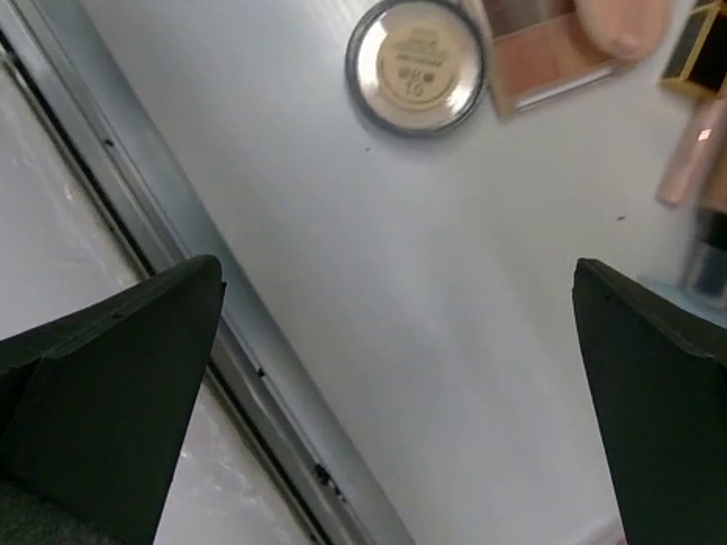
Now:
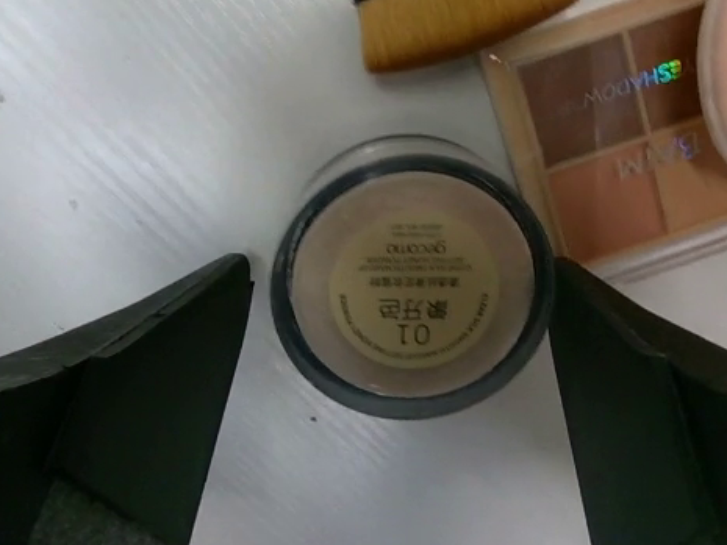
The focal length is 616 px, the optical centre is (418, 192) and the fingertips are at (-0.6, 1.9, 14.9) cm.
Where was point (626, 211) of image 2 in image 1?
[535, 64]
